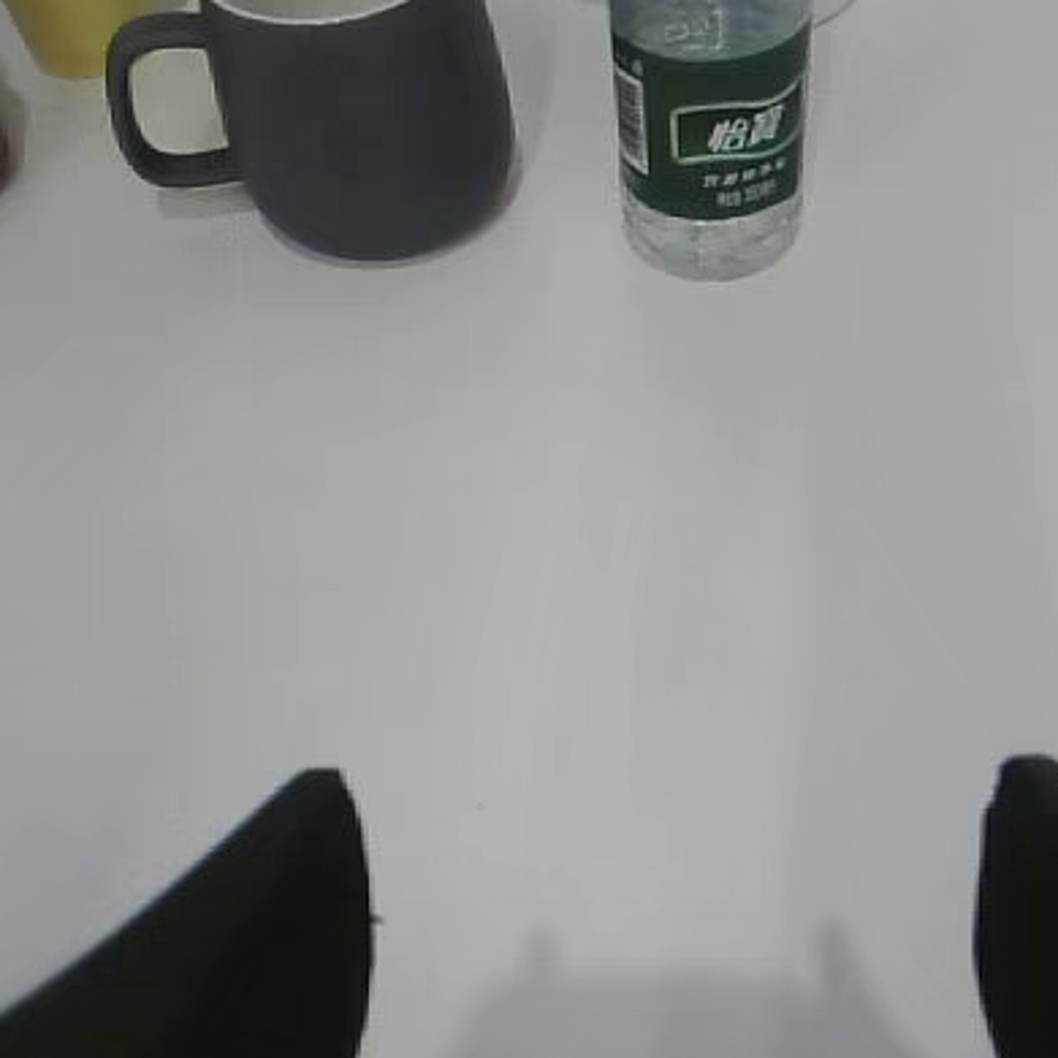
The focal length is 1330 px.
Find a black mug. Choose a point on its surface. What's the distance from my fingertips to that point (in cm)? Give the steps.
Where the fingertips would meet: at (679, 869), depth ≈ 12.1 cm
Black mug: at (364, 99), depth ≈ 36.5 cm
Forward = object depth − fingertip depth = 36.5 − 12.1 = 24.4 cm
Right of the fingertips ≈ -8.8 cm
Down from the fingertips ≈ -16.0 cm
Straight-line distance = √(forward² + right² + down²) = √(24.4² + (-8.8)² + (-16.0)²) = 30.5 cm
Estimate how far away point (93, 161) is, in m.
0.447
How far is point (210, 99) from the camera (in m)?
0.461
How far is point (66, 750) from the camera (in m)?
0.312
